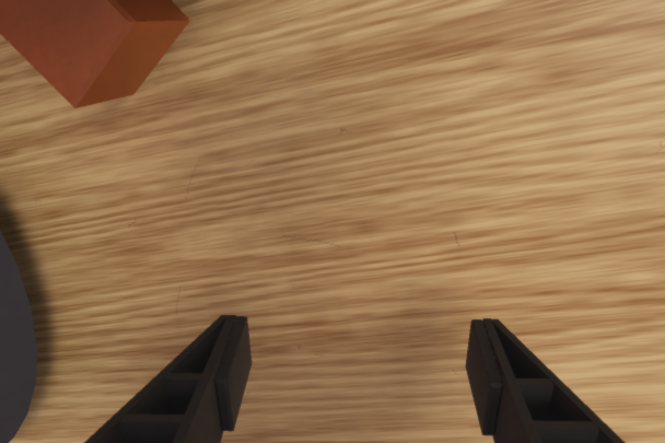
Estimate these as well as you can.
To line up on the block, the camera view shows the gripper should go up.
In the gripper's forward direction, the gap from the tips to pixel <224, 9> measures 2 inches.
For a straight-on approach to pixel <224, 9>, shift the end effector 1 inch to the left and 2 inches up.
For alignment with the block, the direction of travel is left.
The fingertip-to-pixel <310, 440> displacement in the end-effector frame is 1 inch to the left, 3 inches down and 2 inches forward.
